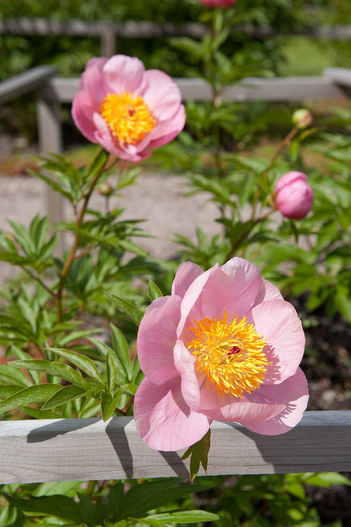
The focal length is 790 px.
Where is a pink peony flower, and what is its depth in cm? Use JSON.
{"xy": [219, 357], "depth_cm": 52.9}
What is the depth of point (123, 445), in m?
0.552
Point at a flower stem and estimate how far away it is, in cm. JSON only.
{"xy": [74, 247], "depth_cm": 77.2}
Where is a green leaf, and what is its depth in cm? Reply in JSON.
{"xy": [155, 496], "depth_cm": 61.9}
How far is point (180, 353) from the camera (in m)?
0.507
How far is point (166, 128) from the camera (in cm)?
74.1
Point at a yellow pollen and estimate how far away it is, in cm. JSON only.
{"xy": [229, 354], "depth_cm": 53.2}
